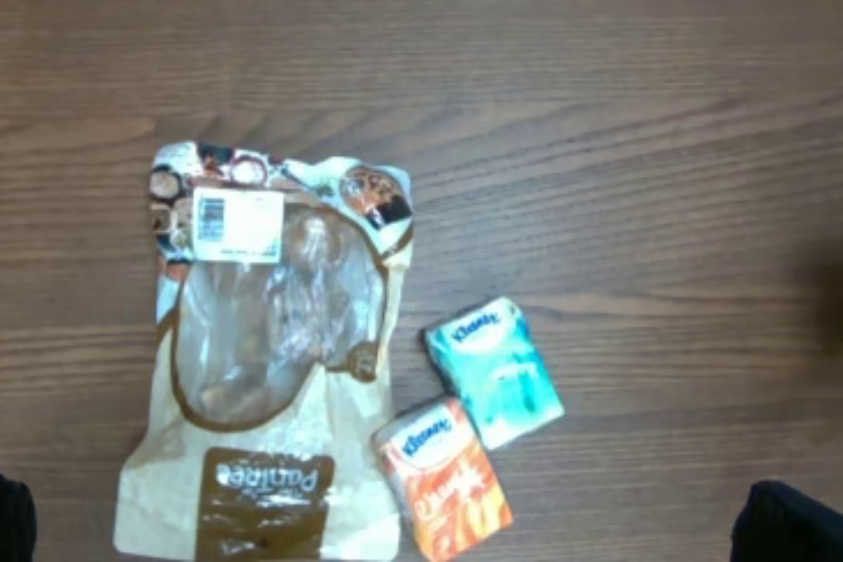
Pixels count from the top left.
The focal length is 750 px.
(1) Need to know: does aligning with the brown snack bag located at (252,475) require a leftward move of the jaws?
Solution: Yes.
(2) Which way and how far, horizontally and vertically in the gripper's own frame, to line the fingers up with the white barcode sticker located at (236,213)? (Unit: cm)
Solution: Left by 8.0 cm; down by 9.2 cm.
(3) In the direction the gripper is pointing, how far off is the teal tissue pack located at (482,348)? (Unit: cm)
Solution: Around 27.5 cm.
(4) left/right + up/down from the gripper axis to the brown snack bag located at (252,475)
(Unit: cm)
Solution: Left by 6.8 cm; down by 21.1 cm.
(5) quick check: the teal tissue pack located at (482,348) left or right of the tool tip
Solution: Right.
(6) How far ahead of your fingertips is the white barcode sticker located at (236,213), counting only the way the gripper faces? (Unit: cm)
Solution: Around 30.5 cm.
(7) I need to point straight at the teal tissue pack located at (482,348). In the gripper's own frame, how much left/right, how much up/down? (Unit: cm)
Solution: Right by 5.5 cm; down by 16.0 cm.
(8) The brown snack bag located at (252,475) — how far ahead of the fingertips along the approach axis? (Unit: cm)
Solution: Around 23.1 cm.
